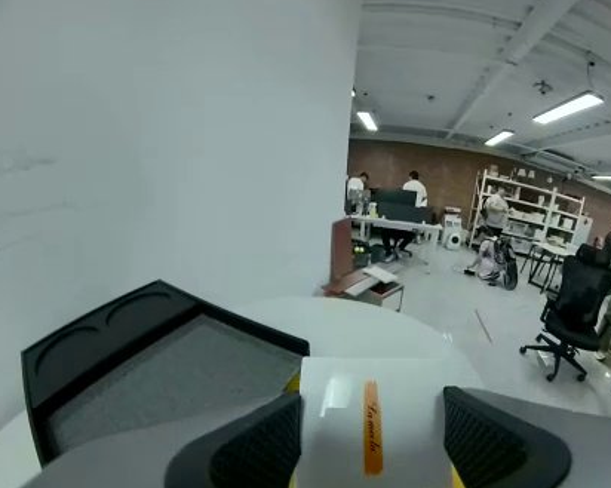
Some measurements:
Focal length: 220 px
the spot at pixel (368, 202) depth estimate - 3.6m
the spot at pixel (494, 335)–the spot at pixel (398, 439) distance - 2.4m
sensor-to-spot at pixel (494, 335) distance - 1.5m
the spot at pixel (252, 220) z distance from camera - 0.7m
